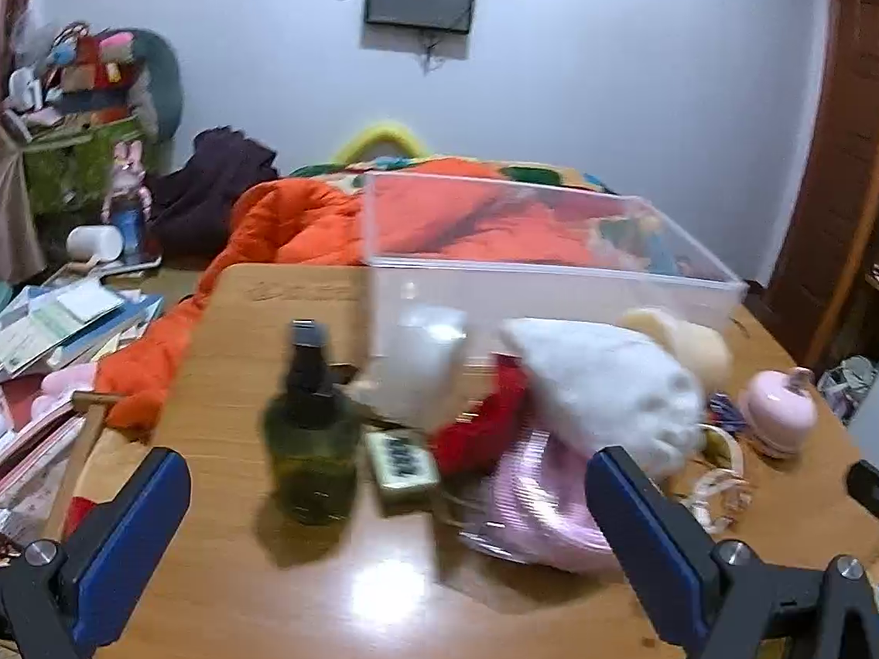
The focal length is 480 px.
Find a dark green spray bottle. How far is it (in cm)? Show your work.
Pixel: (312, 435)
Edge pixels: (263, 417), (361, 429)
Span in the image = √((361 - 263)² + (429 - 417)²) = 99 px
Real span ≈ 3.8 cm
Depth = focal length × real span / span in the image = 480 × 3.8 / 99 = 18.4 cm
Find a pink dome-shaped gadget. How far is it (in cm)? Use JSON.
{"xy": [780, 412], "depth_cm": 22.3}
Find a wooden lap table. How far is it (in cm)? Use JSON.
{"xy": [312, 606], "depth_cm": 15.9}
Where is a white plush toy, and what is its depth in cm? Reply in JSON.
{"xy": [613, 389], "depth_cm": 18.0}
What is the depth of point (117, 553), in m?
0.07
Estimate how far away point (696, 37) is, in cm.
150.0
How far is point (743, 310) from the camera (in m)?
0.40
